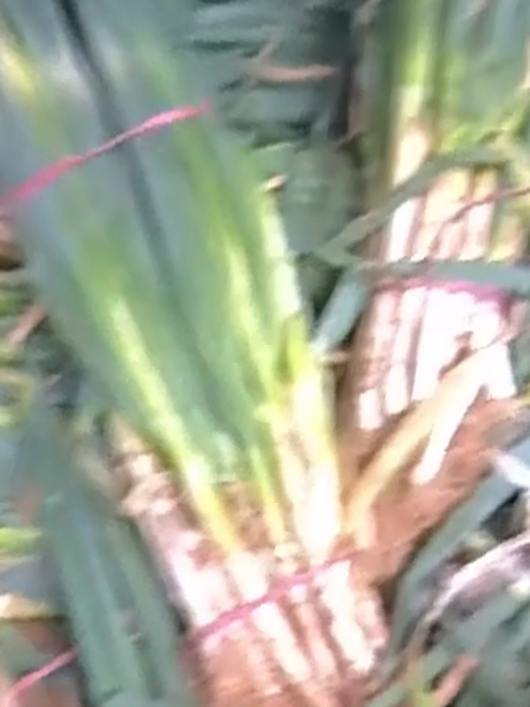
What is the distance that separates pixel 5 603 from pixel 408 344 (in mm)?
508

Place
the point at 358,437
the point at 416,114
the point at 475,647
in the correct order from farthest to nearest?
1. the point at 416,114
2. the point at 358,437
3. the point at 475,647

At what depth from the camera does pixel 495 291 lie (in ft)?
3.434

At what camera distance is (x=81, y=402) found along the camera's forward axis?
1.039m

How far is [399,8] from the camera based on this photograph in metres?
1.186

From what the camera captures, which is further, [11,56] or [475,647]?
[11,56]

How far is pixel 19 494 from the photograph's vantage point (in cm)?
105.2

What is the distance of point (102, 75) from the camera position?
106.3 cm

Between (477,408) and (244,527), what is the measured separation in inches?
10.39

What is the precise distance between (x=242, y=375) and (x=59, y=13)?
1.421 ft

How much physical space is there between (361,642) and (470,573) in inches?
5.21

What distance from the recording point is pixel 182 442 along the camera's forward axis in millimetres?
956

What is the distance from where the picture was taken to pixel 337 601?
92.1cm

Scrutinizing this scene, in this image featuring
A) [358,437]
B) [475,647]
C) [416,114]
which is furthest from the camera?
[416,114]

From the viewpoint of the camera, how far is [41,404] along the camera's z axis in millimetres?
1062

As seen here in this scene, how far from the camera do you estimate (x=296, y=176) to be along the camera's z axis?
3.878ft

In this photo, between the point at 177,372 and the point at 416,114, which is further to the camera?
the point at 416,114

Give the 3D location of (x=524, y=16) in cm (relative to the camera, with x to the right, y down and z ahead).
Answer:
(30.1, -38.7, 117.6)

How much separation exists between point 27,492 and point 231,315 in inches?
11.62

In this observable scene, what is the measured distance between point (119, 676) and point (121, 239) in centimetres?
43.6

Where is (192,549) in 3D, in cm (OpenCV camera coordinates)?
(-7.2, 19.4, 95.2)

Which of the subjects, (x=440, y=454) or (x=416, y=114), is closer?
(x=440, y=454)

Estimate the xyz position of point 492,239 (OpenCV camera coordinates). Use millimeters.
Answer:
(248, -122, 1079)
